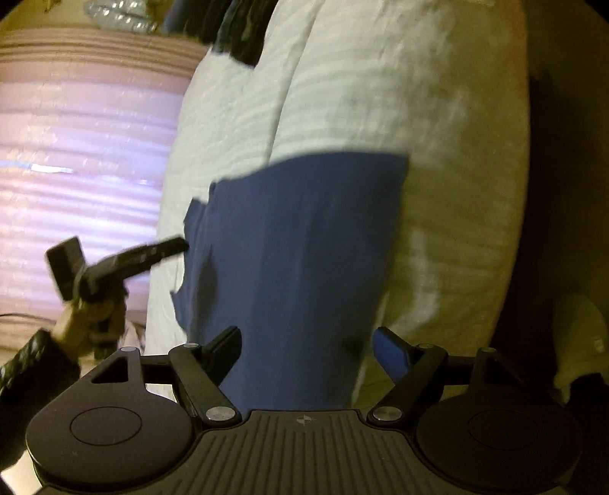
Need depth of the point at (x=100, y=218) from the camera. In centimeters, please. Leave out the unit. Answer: 162.0
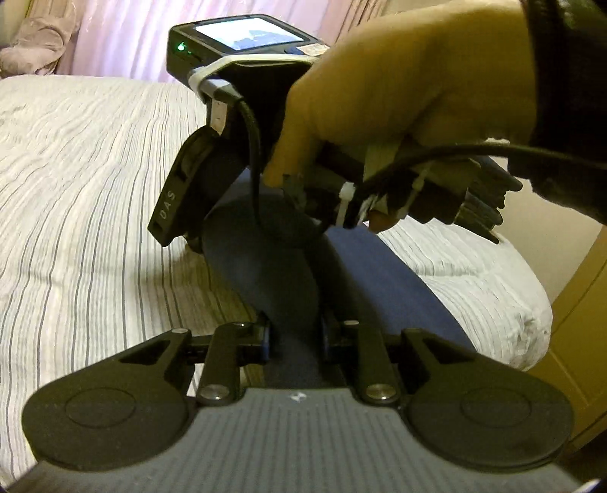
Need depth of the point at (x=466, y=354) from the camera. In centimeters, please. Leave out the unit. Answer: 7.8
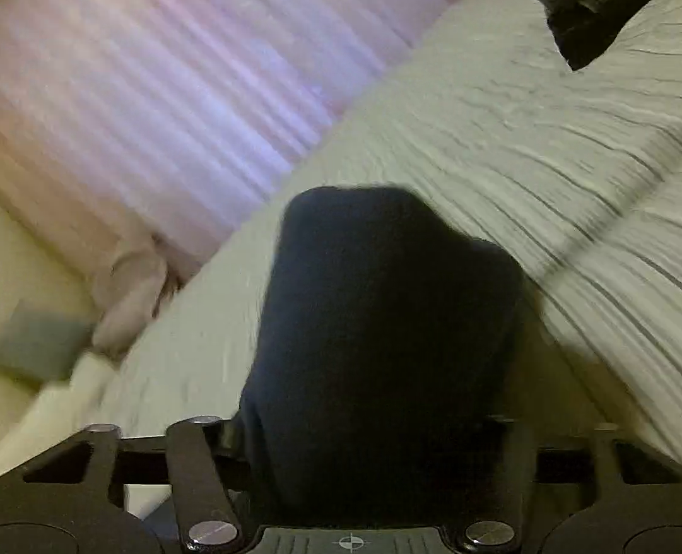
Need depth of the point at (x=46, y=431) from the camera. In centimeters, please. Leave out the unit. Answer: 117.5
